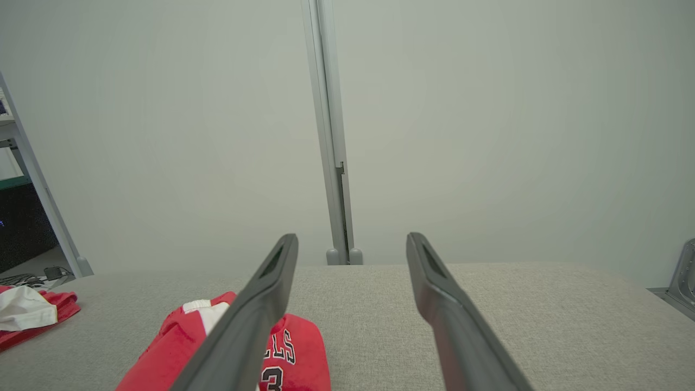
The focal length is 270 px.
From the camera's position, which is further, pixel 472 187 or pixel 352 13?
pixel 472 187

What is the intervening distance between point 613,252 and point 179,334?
3.256ft

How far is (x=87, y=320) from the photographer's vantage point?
1.227 ft

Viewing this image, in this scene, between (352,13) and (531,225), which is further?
(531,225)

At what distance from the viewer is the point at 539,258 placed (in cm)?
73.9

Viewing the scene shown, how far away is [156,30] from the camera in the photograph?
0.669 metres

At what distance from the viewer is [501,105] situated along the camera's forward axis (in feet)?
2.058

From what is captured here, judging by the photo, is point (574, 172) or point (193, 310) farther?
point (574, 172)

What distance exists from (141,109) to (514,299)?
3.231 feet

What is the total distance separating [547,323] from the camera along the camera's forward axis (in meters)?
0.288

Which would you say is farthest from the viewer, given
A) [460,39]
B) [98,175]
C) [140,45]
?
[98,175]

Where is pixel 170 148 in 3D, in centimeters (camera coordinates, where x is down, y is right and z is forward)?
(-20.2, -51.7, 77.3)

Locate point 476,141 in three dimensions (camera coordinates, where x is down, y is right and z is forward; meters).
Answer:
(-0.189, 0.321, 0.661)

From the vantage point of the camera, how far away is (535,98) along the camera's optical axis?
0.613 meters

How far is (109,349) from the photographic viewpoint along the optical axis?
1.021 ft

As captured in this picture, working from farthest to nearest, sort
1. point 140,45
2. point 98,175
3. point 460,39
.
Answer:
1. point 98,175
2. point 140,45
3. point 460,39

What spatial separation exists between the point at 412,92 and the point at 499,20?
233 mm

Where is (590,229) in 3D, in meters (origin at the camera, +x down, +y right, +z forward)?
(0.032, 0.648, 0.693)

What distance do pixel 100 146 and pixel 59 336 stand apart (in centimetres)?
70.1

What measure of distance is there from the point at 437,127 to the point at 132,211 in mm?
973

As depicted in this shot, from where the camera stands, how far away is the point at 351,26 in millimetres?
616

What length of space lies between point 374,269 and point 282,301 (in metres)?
0.384

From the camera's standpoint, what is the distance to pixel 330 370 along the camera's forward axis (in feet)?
0.850
